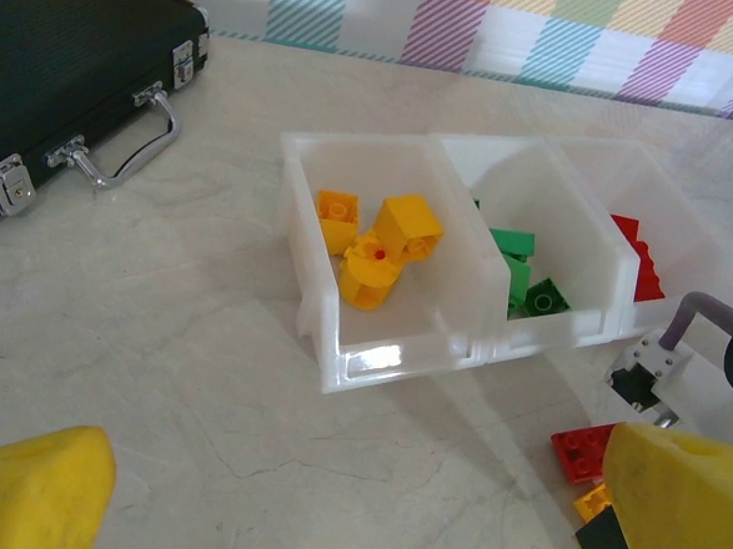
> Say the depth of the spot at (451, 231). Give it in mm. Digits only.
355
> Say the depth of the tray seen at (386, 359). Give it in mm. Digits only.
312
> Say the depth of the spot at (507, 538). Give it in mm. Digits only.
307
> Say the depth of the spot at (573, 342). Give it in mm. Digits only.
375
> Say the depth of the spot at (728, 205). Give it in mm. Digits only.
619
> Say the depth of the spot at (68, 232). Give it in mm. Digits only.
347
